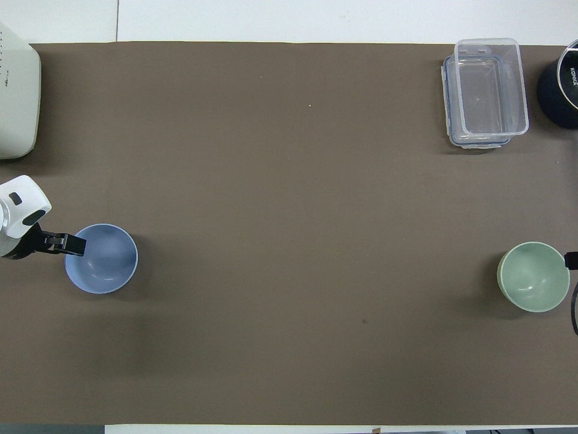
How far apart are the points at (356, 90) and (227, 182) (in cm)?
34.1
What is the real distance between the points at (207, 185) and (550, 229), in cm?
71.8
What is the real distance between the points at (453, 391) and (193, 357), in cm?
52.1
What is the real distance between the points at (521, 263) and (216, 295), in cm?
62.5
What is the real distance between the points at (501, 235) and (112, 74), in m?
0.89
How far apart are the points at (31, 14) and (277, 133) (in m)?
0.61
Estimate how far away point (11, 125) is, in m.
0.79
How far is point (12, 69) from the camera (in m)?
0.78
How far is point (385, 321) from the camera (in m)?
0.84
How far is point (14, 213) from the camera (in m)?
0.58
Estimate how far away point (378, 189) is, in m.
0.87
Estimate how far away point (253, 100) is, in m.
0.89
